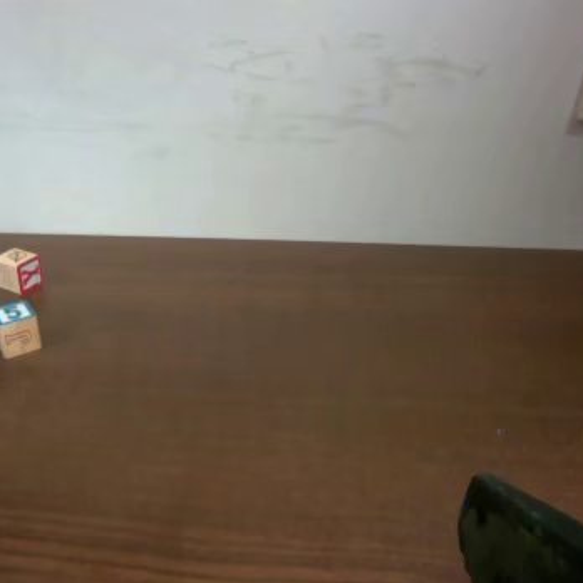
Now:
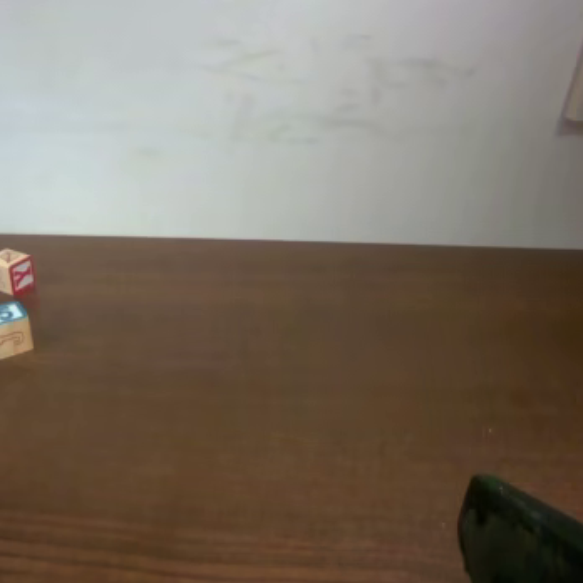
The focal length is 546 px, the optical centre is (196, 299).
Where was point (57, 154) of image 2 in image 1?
[65, 154]
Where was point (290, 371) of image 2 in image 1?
[298, 371]
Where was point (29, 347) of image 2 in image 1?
[36, 346]
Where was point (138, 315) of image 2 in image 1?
[145, 315]
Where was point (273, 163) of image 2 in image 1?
[281, 163]
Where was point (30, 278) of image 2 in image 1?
[38, 278]
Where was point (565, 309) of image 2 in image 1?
[575, 310]
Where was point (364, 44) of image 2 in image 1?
[373, 43]
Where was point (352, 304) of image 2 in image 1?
[360, 304]
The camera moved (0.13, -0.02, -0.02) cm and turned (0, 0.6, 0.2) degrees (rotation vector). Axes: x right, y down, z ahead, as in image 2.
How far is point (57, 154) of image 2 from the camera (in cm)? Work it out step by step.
Same point in image 1: (65, 154)
Lens distortion: small
With the camera's turn undone = (65, 154) rotated by (0, -0.6, -0.2) degrees = (58, 154)
Disparity in x = 58 - 57 = 1 px, too small to triangulate
Depth ≈ 60.4 cm
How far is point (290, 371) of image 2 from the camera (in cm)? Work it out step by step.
Same point in image 1: (298, 371)
Lens distortion: small
With the camera's turn undone = (298, 371) rotated by (0, -0.6, -0.2) degrees = (292, 371)
Disparity in x = 292 - 290 = 2 px, too small to triangulate
Depth ≈ 42.0 cm
